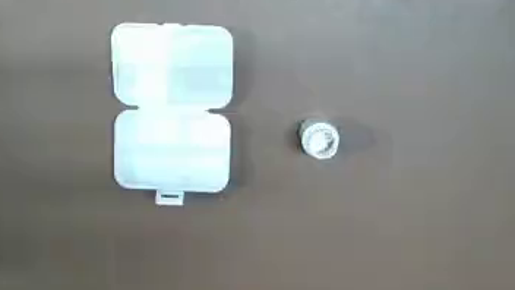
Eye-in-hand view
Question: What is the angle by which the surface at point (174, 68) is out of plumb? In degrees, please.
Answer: 82°

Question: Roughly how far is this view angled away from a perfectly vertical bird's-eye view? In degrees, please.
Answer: 12°

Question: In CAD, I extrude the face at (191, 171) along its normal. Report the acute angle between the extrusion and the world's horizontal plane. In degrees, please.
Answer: 77°

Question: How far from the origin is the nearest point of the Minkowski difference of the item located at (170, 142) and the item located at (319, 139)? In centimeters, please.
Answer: 6.4 centimetres

